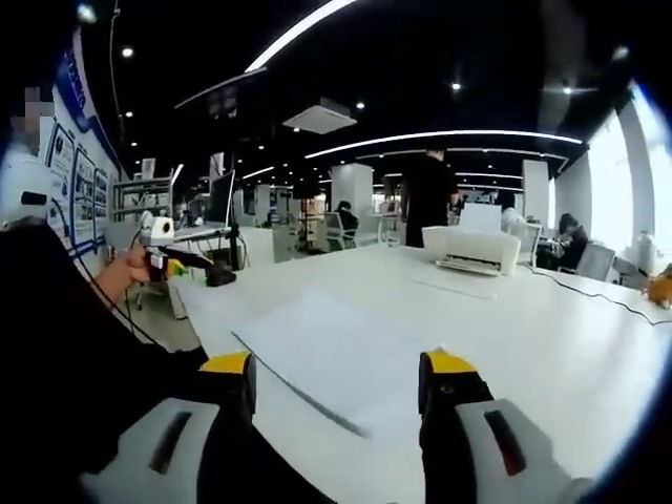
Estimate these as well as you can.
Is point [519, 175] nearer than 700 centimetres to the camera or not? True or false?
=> true
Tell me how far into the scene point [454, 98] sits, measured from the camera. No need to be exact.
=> Maybe 242 centimetres.
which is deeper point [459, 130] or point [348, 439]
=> Point [459, 130] is more distant.
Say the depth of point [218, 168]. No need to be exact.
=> Looks like 312 centimetres.
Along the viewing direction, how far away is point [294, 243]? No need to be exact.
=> That's 537 centimetres.
